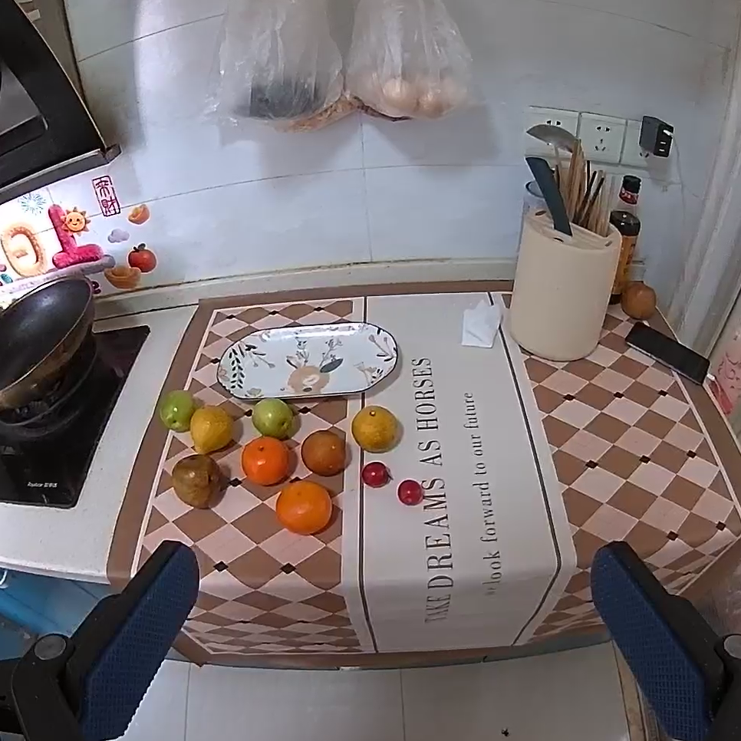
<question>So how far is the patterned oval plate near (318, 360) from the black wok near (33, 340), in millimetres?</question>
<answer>569 mm</answer>
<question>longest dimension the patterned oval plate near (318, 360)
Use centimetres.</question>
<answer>27.7 cm</answer>
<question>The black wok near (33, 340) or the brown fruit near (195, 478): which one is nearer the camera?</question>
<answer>the brown fruit</answer>
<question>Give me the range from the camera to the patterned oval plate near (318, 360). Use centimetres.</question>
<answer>72.0 cm</answer>
